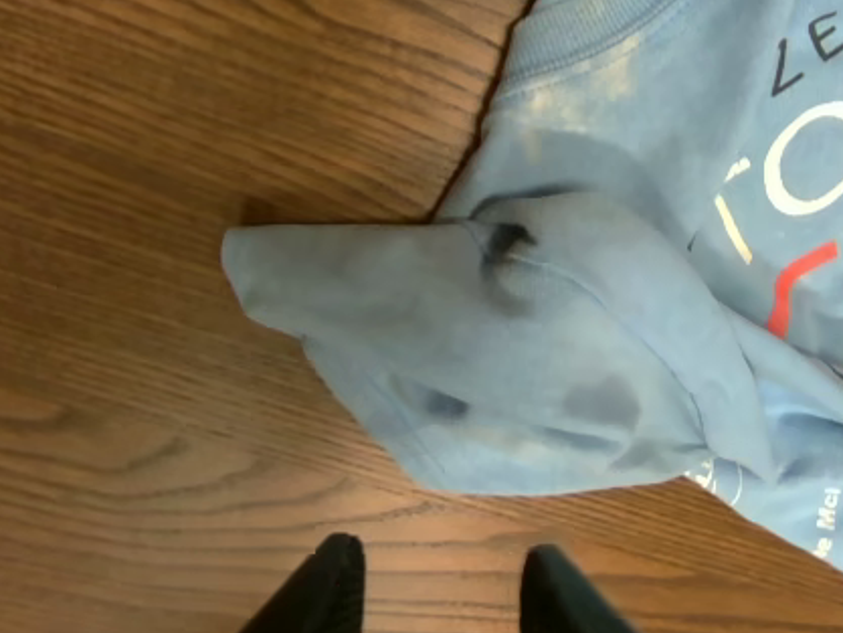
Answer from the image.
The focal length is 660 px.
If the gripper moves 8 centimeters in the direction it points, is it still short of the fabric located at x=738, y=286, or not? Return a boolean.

True

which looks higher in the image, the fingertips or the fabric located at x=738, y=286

The fabric located at x=738, y=286

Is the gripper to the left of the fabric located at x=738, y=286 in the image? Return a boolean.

True

